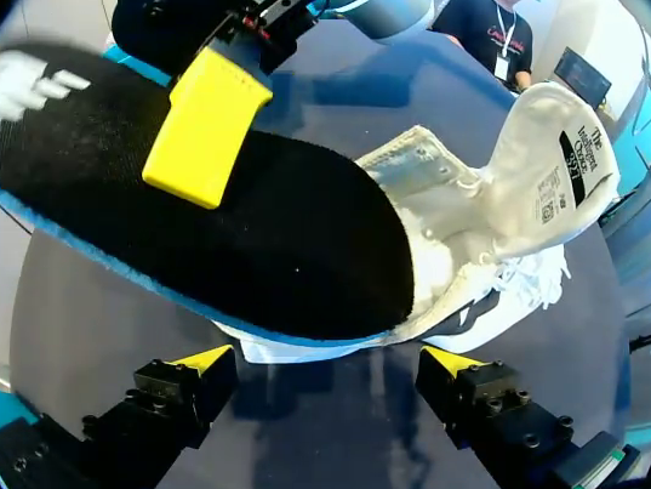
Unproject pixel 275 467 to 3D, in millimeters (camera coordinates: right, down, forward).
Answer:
(-36, 158, 128)

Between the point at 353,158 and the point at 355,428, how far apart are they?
0.815ft

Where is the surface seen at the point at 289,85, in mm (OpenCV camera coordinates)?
(-57, -247, 341)

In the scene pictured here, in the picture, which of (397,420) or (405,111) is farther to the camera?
(405,111)

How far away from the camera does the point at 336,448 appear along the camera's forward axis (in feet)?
0.450

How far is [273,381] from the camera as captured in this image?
16.0 centimetres

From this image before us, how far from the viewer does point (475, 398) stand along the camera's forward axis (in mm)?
62

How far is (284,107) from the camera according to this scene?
30.9 centimetres

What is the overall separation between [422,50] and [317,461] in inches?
30.12

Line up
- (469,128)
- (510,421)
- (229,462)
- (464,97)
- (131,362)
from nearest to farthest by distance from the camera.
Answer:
(510,421) → (229,462) → (131,362) → (469,128) → (464,97)

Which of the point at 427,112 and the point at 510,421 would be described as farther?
the point at 427,112

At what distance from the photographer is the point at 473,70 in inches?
17.26

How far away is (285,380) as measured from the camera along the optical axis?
0.161 m

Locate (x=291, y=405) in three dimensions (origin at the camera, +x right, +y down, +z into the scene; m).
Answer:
(-0.024, 0.112, 0.152)

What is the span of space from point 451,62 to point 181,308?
701mm

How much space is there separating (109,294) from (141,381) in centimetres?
20.2

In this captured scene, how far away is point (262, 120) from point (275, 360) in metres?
0.276

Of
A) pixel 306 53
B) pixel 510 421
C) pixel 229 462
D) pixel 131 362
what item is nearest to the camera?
pixel 510 421

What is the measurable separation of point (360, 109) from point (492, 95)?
1.091 ft

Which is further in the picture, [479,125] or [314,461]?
[479,125]

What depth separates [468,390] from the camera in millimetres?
68

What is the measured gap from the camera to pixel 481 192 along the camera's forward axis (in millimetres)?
118

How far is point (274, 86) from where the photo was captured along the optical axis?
1.117ft
